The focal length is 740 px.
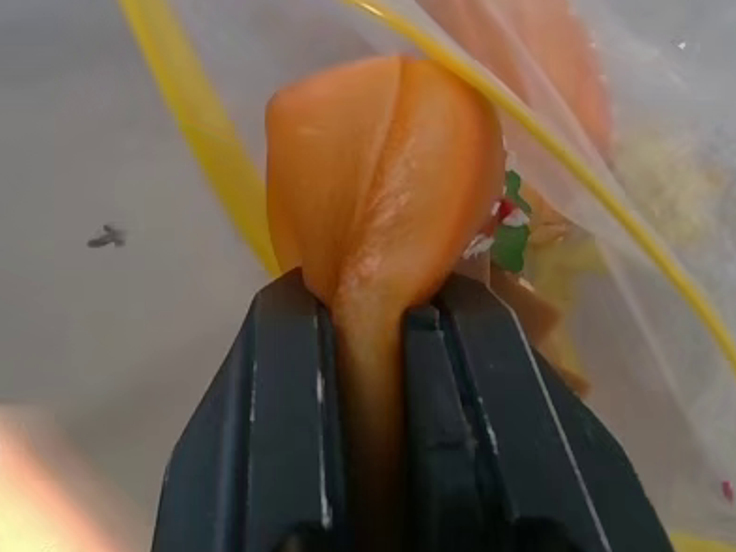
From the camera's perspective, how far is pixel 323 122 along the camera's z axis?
85mm

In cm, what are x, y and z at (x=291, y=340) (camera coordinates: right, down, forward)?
(-0.7, 0.6, 7.1)

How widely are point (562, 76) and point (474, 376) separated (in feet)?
0.345

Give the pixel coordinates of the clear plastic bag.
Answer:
(671, 6)

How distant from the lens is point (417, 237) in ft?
0.255

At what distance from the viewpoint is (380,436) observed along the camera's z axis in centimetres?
7.0

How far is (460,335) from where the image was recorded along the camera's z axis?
7.3cm

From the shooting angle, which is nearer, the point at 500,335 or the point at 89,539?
the point at 500,335

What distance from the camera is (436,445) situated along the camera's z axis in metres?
0.064

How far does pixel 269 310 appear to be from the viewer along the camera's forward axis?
0.076m

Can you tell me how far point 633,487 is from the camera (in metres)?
0.065

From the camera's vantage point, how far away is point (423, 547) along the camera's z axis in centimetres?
6.5

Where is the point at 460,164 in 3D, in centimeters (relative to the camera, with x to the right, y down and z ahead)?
(1.0, -1.2, 8.2)

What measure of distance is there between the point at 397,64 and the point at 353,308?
32mm

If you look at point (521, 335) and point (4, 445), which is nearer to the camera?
point (521, 335)

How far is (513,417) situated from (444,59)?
0.046 meters
